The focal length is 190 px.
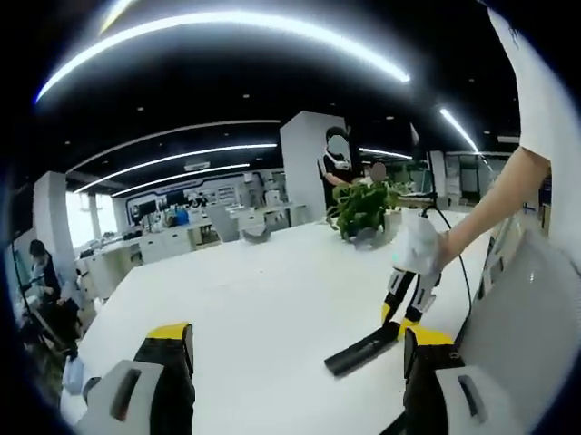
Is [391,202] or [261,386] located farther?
[391,202]

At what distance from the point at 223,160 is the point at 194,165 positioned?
777mm

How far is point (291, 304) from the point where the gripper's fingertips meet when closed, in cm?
33.8

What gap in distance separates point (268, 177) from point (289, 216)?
1.819 meters

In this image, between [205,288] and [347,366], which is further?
[205,288]

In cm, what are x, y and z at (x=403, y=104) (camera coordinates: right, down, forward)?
(182.7, -228.0, 246.6)

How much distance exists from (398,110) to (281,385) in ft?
13.033

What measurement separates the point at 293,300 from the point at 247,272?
26.7 centimetres

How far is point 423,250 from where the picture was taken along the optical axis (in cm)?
20.6

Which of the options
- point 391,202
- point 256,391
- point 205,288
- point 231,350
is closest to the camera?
point 256,391

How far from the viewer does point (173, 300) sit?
0.486 m

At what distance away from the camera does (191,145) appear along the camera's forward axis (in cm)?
326.6

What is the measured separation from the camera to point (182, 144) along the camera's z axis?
3170mm

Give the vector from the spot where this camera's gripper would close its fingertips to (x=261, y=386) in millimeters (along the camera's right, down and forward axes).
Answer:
(-56, 182, 93)

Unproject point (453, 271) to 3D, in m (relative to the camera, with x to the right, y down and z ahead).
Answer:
(0.446, 0.112, 0.420)

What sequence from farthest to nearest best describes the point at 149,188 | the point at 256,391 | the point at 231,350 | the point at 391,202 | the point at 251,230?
the point at 149,188
the point at 251,230
the point at 391,202
the point at 231,350
the point at 256,391

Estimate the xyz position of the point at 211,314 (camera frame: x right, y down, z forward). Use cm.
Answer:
(-22.4, 20.5, 41.9)

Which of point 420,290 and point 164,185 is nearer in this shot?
point 420,290

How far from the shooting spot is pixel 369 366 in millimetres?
232

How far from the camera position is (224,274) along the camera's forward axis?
0.662 m

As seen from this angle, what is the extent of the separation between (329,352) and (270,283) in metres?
0.320

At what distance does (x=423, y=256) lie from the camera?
0.208 m

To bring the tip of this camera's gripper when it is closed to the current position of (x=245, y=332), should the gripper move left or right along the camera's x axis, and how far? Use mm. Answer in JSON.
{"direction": "left", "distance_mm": 112}

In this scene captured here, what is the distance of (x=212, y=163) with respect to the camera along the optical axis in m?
4.289

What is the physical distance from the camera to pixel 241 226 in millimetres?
2672

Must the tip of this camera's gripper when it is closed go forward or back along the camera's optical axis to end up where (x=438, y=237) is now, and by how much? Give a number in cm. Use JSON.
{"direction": "forward", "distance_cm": 8.4}

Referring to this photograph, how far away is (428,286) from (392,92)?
10.731 ft
